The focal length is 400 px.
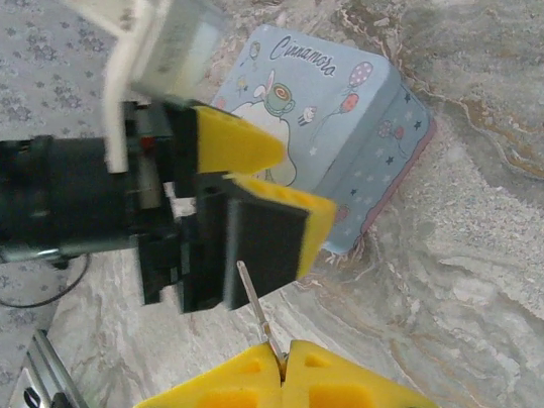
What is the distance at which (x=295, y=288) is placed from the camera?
327 millimetres

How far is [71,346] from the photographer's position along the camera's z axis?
1.983ft

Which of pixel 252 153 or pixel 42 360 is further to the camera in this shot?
pixel 42 360

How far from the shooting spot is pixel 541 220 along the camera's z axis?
21.7cm

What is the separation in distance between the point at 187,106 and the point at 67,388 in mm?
534

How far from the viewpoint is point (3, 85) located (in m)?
0.66

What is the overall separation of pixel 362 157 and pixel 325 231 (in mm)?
88

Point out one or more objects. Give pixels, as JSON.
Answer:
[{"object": "key", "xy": [258, 315]}]

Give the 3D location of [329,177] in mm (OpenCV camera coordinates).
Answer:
(36, -16, 245)

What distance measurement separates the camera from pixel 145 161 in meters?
0.17

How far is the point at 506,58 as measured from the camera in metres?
0.26

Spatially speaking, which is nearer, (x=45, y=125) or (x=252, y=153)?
(x=252, y=153)

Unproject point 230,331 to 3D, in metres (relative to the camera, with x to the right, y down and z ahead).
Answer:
(-0.039, 0.119, 0.365)

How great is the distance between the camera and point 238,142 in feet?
0.82

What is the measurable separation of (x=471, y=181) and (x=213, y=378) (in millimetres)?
231

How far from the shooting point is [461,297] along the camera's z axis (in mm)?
233

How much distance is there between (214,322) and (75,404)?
307 millimetres

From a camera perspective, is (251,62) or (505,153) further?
(251,62)
